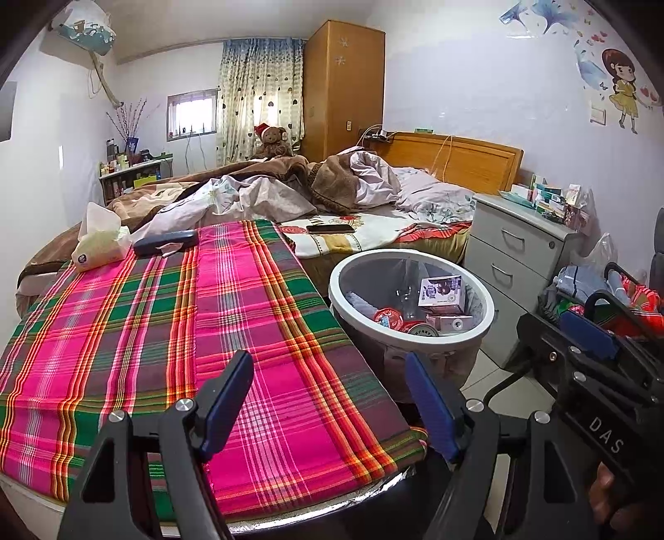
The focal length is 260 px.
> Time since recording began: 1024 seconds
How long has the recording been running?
1024 seconds
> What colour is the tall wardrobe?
Brown
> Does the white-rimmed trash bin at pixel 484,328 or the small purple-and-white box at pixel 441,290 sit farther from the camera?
the small purple-and-white box
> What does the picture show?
A cluttered bedroom seen past dark gripper fingers, with a bright checked cloth in front, a bin, drawers and a messy bed behind.
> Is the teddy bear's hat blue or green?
Red
